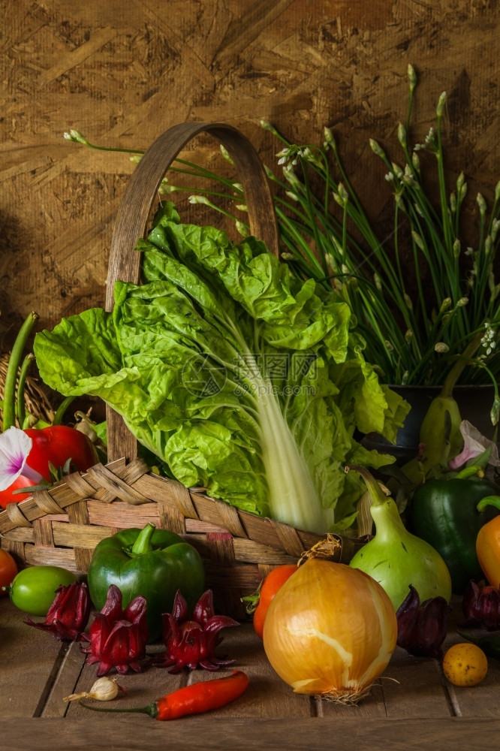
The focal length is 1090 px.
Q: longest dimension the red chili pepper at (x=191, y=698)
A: 10.6 cm
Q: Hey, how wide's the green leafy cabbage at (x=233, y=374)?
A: 24.0 cm
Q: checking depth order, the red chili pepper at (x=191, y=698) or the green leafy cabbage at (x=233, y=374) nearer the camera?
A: the red chili pepper
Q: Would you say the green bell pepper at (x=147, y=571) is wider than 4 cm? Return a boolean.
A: true
